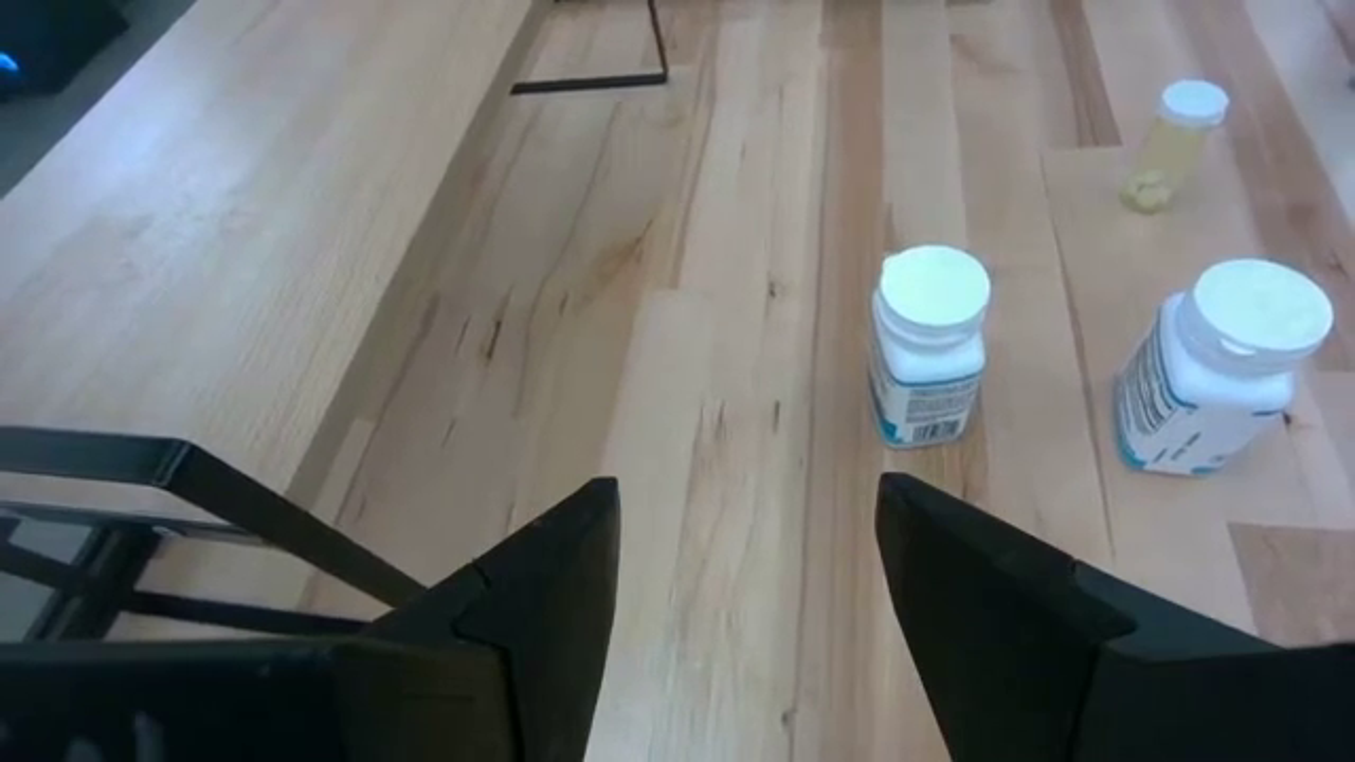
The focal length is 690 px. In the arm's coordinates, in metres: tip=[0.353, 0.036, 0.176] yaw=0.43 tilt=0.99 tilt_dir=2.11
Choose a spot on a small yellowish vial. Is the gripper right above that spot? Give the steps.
Small yellowish vial: pixel (1176, 140)
Where the gripper would land: (789, 723)
Error right in the image ≈ 0.204 m
Error up in the image ≈ 0.233 m
Image right, in the arm's axes = (cos(yaw), sin(yaw)) = (cos(0.43), sin(0.43)) = (0.909, 0.417)
Image up, in the arm's axes = (-sin(yaw), cos(yaw)) = (-0.417, 0.909)
Move = error right × image right + error up × image up = 0.204 × (0.909, 0.417) + 0.233 × (-0.417, 0.909) = (0.088, 0.297) m
Target = tip + move = (0.353, 0.036) + (0.088, 0.297) = (0.441, 0.333) m
Length of the move = √(0.088² + 0.297²) = 0.310 m
Lined up (within 0.02 m)? 0.310 ≥ 0.02, so no
